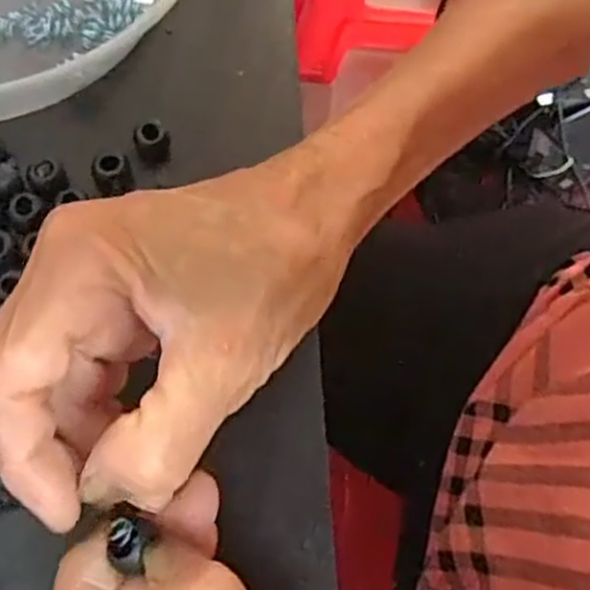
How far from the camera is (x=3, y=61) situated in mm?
306

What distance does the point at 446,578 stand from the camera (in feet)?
1.231

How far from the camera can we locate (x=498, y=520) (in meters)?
0.357

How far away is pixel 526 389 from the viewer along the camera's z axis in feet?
1.268

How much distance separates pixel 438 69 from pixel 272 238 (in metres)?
0.088

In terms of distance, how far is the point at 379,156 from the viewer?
0.229 metres

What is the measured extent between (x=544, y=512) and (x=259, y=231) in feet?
0.656

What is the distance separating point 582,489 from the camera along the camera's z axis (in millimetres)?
323

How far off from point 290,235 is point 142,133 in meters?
0.122

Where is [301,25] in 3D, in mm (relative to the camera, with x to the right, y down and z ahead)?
(10, -407, 1111)

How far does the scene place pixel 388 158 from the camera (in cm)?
23.0

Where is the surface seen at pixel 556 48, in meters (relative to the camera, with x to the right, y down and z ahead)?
(0.095, -0.092, 0.284)

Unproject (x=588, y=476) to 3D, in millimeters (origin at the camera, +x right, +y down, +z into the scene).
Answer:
(110, 67, 323)

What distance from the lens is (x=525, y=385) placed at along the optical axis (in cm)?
38.7

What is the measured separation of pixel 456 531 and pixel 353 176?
205 mm

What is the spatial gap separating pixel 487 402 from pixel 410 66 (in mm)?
203

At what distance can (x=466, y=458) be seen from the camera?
396mm

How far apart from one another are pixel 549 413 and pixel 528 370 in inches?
1.96
